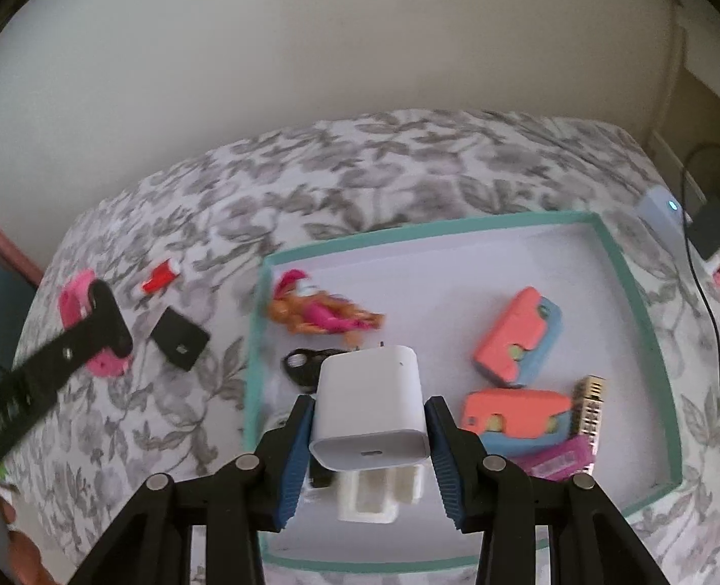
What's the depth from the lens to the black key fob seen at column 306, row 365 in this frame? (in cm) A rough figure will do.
19cm.
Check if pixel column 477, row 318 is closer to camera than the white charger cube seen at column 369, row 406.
No.
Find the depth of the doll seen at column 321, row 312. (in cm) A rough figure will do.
20cm.
